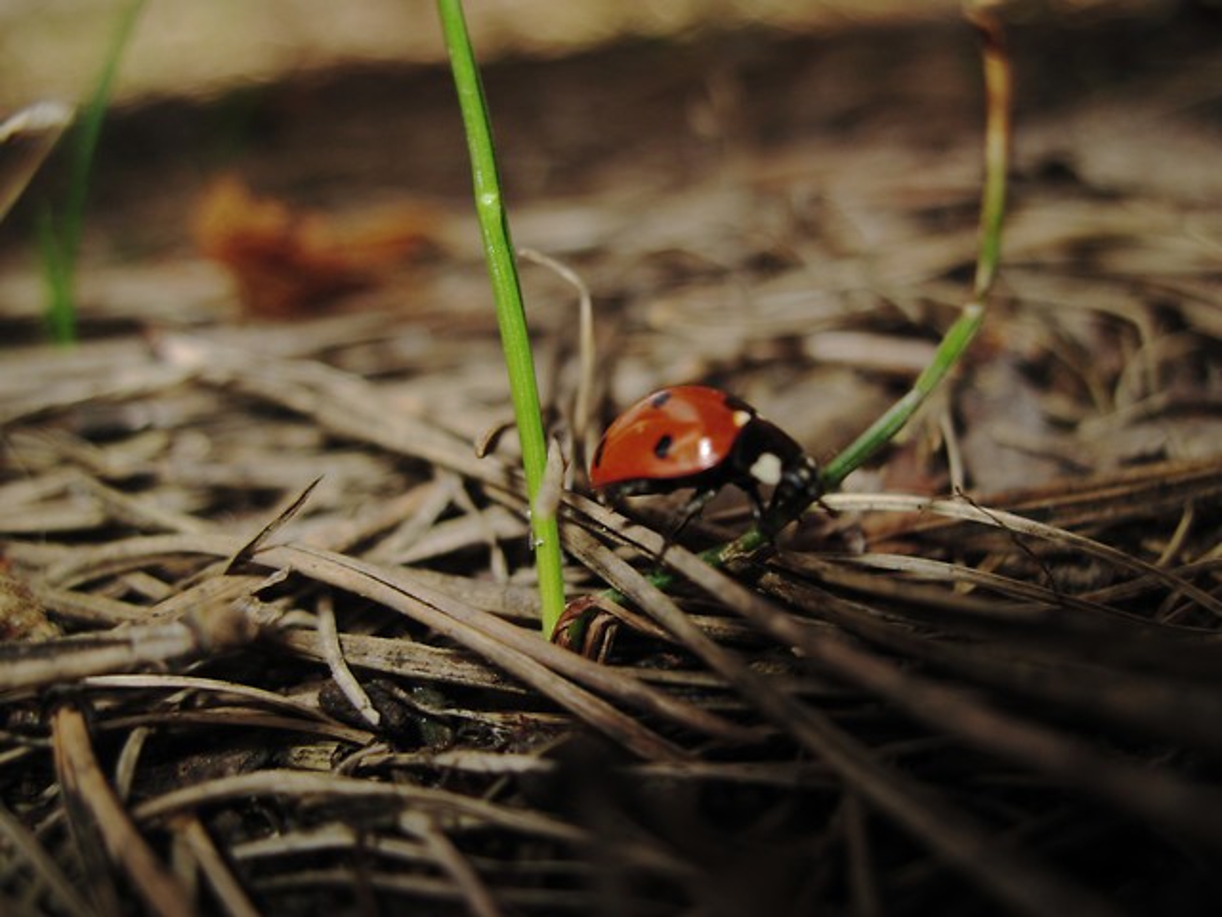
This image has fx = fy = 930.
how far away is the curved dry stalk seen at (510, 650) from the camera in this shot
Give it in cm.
~2.8 centimetres
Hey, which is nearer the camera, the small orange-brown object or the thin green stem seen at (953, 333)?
The thin green stem
